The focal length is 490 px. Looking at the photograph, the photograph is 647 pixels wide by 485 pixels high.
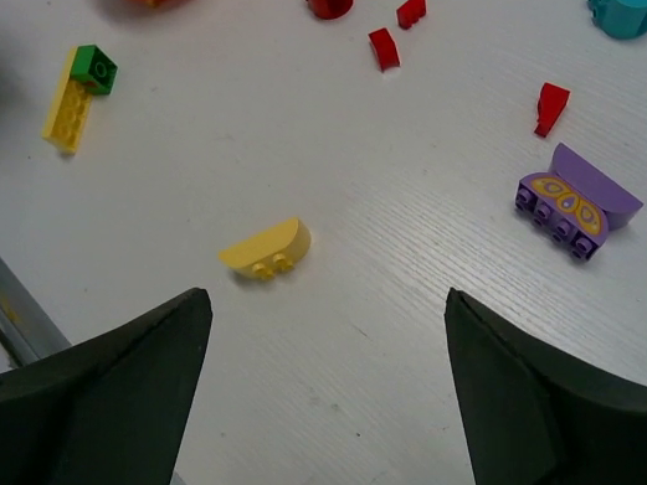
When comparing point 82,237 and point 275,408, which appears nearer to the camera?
point 275,408

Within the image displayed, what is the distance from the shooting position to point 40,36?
528 mm

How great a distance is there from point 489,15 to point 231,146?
23.9 cm

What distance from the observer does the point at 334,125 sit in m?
0.395

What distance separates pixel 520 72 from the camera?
366 millimetres

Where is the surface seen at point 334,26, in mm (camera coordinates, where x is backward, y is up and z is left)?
(-428, 190, -10)

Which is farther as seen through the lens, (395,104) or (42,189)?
(42,189)

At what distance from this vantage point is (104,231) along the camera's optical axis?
16.60 inches

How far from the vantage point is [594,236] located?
0.284 metres

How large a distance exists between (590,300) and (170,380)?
27.7 cm

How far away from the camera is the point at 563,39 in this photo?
1.199ft

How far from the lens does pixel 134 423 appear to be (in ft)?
0.327

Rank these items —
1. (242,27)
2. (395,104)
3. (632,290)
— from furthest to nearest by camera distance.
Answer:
(242,27) > (395,104) > (632,290)

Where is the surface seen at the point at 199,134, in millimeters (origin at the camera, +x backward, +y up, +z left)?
(-428, 94, 107)

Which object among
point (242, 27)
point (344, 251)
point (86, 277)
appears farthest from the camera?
point (242, 27)

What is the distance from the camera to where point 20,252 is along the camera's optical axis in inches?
17.29

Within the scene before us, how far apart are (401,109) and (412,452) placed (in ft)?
0.823

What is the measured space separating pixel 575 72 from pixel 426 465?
0.300 meters

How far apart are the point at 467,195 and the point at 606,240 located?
0.096m

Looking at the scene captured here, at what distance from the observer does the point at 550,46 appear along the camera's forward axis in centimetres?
36.6

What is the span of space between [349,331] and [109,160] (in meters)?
0.273

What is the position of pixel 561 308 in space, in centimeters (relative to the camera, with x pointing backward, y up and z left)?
(-30.4, -4.2, -15.4)

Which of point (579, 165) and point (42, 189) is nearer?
point (579, 165)
